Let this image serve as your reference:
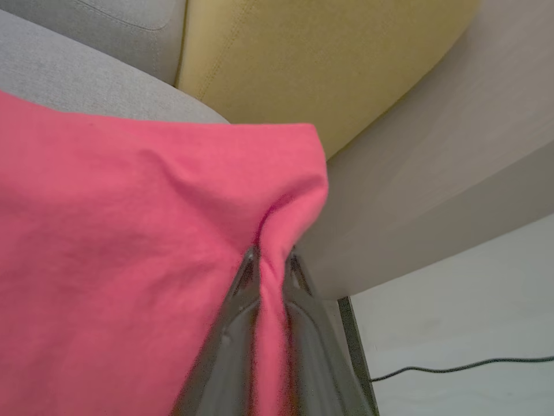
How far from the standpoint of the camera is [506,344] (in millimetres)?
487

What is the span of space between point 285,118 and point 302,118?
27mm

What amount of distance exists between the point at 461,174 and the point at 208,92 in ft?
1.252

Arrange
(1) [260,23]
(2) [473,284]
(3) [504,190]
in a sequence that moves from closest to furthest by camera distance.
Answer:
(1) [260,23], (3) [504,190], (2) [473,284]

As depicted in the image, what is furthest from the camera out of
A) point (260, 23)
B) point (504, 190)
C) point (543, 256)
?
point (543, 256)

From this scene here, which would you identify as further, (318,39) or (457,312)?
(457,312)

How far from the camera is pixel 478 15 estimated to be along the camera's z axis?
434 millimetres

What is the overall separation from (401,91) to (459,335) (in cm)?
47.9

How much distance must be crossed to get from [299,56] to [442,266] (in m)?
0.512

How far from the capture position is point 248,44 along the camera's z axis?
1.248 ft

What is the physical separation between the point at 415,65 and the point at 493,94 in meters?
0.112

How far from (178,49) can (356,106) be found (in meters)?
0.300

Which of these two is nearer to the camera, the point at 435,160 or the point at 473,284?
the point at 435,160

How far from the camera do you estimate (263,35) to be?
371mm

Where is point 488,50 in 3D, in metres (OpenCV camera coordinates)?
(0.297, -0.221, 0.413)

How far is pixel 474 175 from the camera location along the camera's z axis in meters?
0.396

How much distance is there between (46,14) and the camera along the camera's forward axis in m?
0.341

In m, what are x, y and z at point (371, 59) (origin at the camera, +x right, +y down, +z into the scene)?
(0.130, -0.203, 0.407)

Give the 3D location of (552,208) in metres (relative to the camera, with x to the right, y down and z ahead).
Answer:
(0.462, 0.001, 0.474)

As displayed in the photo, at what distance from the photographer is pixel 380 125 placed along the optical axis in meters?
0.517

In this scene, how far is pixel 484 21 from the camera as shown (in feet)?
1.396

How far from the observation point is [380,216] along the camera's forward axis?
0.488 m

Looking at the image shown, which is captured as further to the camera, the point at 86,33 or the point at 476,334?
the point at 476,334
